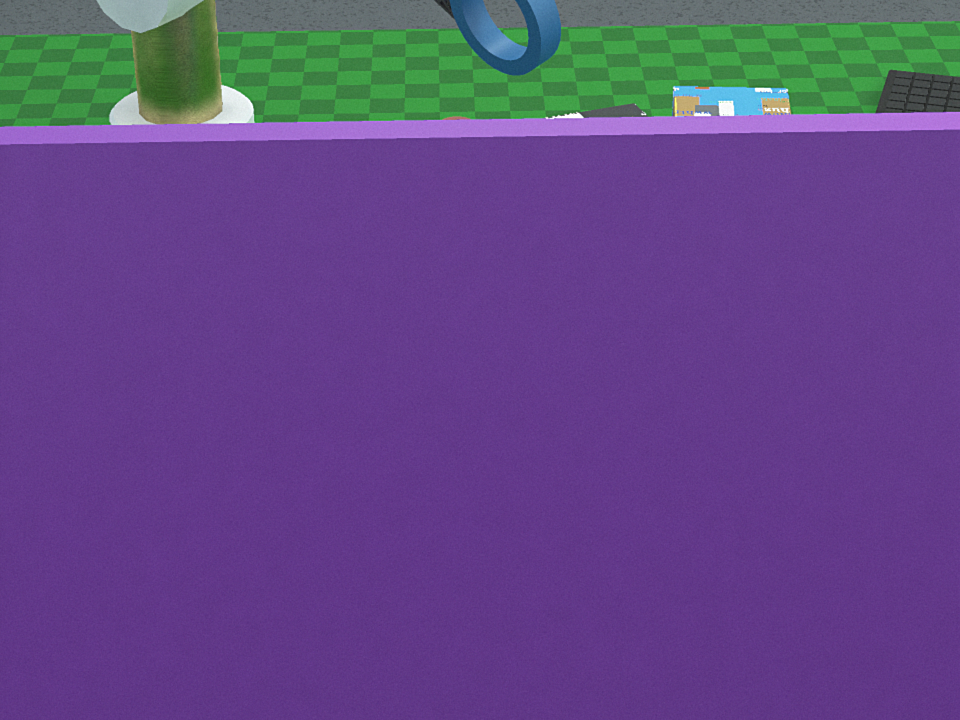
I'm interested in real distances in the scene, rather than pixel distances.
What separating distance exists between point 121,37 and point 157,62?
0.33m

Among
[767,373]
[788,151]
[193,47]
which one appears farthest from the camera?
[193,47]

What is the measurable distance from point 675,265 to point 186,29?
39.13 inches

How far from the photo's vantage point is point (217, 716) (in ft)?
3.92

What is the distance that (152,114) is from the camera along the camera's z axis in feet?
6.52

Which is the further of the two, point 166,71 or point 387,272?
point 166,71

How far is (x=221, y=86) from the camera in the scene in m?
2.02

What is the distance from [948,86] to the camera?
6.882 ft

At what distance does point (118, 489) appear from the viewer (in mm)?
1114

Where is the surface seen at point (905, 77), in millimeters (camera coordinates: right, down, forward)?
(427, -283, 2117)

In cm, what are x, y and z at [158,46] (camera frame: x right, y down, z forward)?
(-29.6, -28.9, 194.6)

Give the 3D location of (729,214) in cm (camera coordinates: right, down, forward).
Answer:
(12.3, -7.2, 103.8)

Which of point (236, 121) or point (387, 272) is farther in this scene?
point (236, 121)

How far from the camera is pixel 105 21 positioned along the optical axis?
4082mm

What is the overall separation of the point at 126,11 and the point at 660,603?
3.211 feet

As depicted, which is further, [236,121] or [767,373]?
[236,121]

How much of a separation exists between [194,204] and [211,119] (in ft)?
3.25

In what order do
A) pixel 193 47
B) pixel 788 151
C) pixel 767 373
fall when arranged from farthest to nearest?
1. pixel 193 47
2. pixel 767 373
3. pixel 788 151

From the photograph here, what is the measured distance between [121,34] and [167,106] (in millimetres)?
327

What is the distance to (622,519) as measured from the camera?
1132mm

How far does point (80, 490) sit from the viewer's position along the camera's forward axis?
3.654 ft

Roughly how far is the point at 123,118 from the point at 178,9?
0.472 feet

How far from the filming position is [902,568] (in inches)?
45.39
